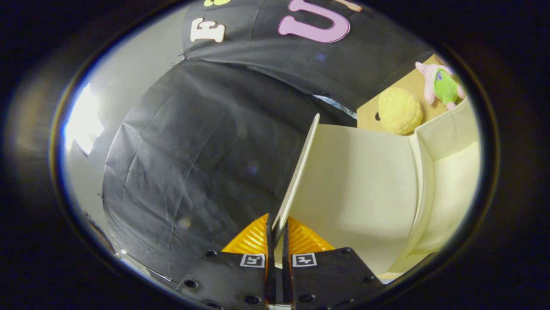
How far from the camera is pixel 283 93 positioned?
2.199 feet

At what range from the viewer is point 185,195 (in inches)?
17.30

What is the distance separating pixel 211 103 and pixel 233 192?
46.4 centimetres

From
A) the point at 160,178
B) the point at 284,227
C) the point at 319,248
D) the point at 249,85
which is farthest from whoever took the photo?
the point at 249,85

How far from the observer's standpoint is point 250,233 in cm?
10.1

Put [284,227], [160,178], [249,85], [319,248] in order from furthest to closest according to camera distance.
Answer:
1. [249,85]
2. [160,178]
3. [284,227]
4. [319,248]

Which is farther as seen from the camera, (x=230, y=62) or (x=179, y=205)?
(x=230, y=62)

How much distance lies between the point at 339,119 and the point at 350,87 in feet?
0.765

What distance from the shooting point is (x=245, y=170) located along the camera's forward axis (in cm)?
52.3

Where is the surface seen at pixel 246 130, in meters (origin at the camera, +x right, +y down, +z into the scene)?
(-0.135, -0.142, 0.564)

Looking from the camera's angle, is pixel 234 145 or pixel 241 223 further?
pixel 234 145

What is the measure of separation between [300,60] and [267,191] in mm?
739

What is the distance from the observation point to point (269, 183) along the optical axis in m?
0.530

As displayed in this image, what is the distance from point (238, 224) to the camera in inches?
18.28

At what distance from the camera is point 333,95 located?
68.2 centimetres

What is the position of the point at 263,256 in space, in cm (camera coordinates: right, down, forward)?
(-0.9, 6.5, 6.5)

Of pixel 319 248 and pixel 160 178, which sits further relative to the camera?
pixel 160 178

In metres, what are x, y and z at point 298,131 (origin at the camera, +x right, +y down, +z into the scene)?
(0.088, -0.147, 0.626)

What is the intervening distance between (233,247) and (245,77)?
835mm

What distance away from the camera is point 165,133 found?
469mm

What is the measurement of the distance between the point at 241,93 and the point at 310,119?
0.377 meters

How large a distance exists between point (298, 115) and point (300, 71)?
0.300 meters

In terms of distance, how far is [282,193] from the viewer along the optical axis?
53.0 centimetres
